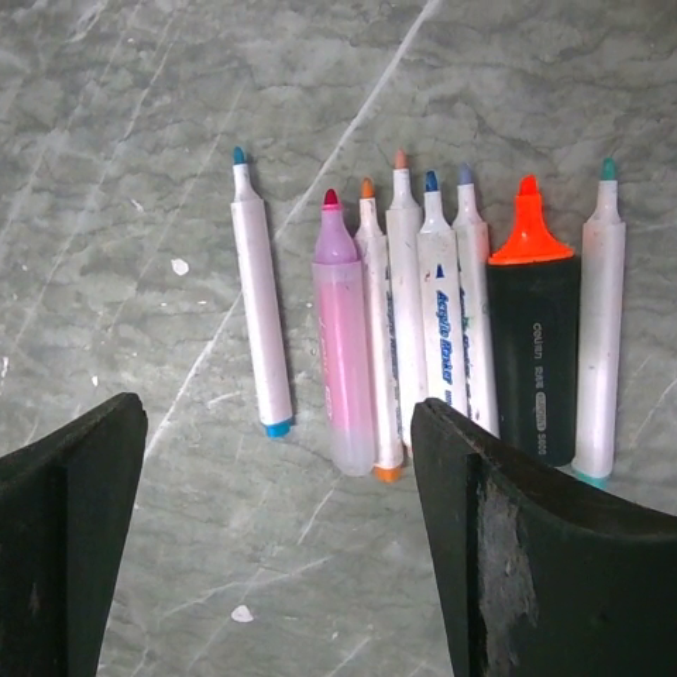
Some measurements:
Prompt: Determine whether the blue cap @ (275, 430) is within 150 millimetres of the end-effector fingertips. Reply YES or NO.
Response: YES

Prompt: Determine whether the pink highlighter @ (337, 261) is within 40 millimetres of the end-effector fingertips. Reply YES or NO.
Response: NO

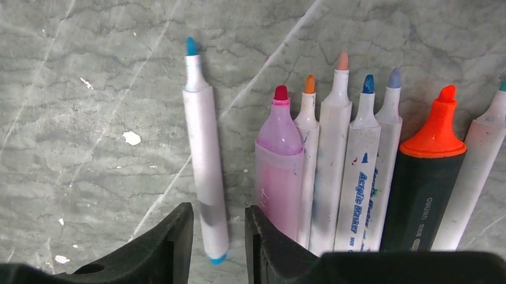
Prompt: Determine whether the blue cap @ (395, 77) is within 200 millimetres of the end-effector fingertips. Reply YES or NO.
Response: YES

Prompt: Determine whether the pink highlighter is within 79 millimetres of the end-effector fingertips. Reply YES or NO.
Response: YES

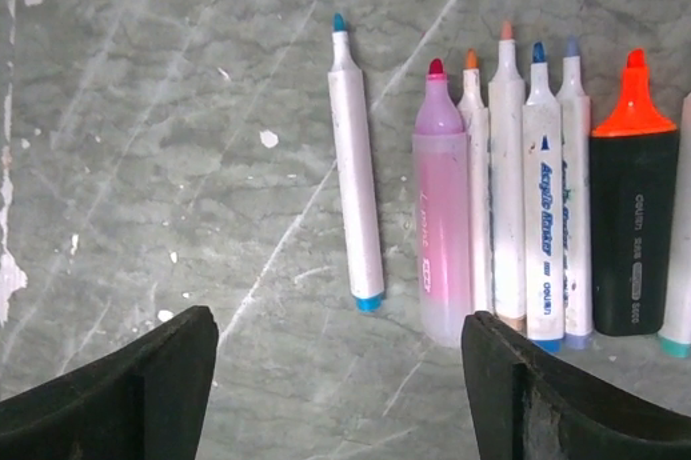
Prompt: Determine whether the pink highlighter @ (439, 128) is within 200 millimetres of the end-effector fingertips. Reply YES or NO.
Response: YES

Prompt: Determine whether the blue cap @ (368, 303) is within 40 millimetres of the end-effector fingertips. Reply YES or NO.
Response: NO

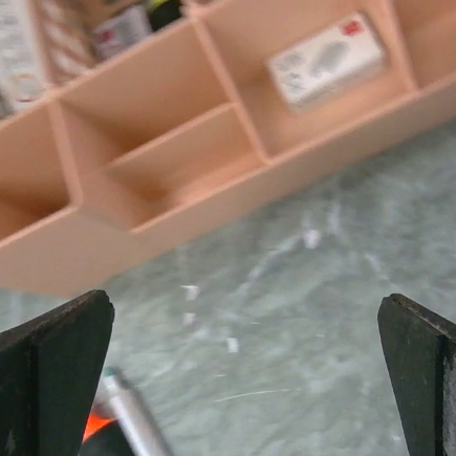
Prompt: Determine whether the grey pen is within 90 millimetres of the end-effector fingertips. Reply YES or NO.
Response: NO

